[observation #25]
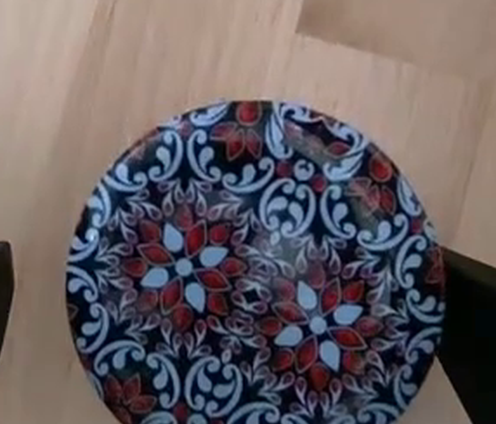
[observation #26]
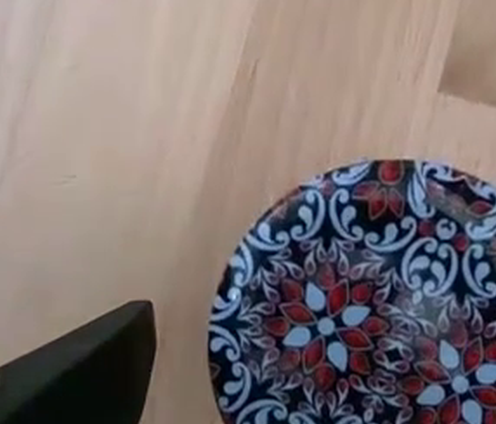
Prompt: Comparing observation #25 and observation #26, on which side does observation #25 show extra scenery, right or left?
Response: Right.

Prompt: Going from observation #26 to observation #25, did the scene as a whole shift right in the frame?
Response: No.

